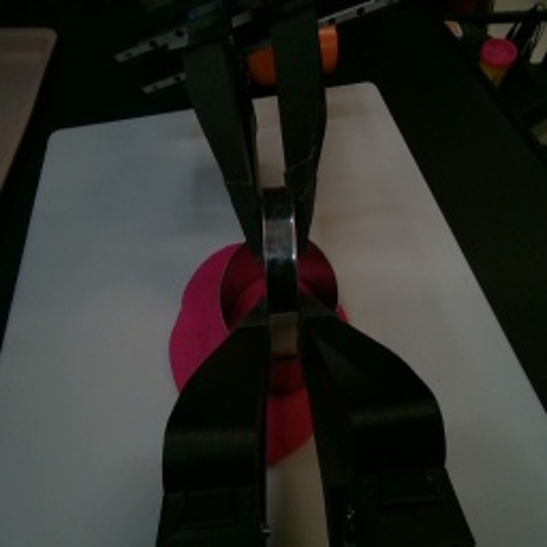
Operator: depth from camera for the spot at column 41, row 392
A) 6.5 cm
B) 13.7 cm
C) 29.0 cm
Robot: B)
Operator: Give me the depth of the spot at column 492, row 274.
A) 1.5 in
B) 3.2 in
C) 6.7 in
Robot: C)
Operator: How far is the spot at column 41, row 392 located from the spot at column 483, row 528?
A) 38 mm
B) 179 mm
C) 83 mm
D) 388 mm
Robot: B)
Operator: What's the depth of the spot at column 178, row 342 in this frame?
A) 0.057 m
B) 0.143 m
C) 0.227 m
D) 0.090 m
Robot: B)
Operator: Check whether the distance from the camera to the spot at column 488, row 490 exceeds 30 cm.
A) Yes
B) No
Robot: B)
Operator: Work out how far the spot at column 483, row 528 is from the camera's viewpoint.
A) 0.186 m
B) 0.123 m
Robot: B)
